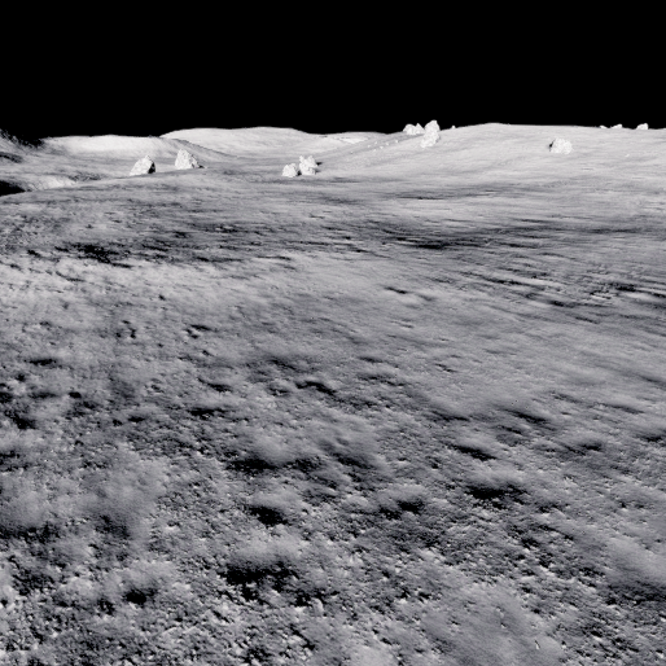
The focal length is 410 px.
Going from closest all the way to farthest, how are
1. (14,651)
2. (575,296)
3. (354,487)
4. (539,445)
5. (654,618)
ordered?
1. (14,651)
2. (654,618)
3. (354,487)
4. (539,445)
5. (575,296)

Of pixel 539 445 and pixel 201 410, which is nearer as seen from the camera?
pixel 539 445

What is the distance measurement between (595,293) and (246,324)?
1392 cm

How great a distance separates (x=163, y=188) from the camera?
57.5 m

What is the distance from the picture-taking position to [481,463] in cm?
791

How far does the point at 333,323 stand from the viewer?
1392 centimetres

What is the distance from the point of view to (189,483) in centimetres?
709

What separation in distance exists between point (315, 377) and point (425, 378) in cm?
278

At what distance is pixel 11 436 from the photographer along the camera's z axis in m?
8.02

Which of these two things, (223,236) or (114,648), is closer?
(114,648)

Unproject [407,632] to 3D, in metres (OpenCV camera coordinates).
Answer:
(0.87, 3.57, 5.11)

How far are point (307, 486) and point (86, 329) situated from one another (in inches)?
391

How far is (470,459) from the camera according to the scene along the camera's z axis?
26.2ft

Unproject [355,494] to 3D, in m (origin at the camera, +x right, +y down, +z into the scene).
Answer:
(0.35, 2.69, 7.06)

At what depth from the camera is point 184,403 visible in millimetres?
9302

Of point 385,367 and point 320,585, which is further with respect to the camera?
point 385,367

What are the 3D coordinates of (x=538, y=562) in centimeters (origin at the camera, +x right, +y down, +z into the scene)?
(283, 319, 608)

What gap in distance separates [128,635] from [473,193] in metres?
51.9

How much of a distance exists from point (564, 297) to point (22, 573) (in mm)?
18090

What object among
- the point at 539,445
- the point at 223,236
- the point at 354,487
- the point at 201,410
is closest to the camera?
the point at 354,487

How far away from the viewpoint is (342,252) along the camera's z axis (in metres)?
23.8

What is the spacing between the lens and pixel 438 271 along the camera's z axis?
20.2 metres

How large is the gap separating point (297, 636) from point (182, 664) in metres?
1.32
